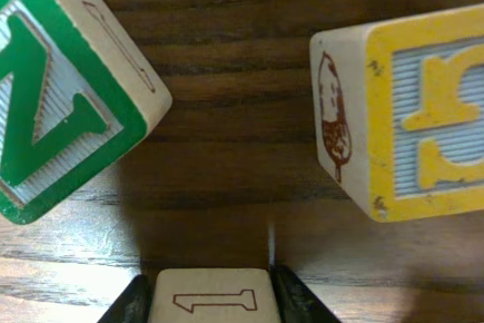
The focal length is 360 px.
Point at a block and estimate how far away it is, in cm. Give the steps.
Position in the image: (436, 82)
Endpoints: (431, 14), (460, 212)
Size in the image = √((460 − 431)² + (212 − 14)²) = 200 px
Actual size ≈ 3.0 cm
Distance = focal length × actual size ÷ size in the image = 360 × 3.0 ÷ 200 = 5.4 cm
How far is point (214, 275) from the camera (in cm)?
9.1
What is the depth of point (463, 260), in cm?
9.4
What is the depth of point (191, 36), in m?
0.078
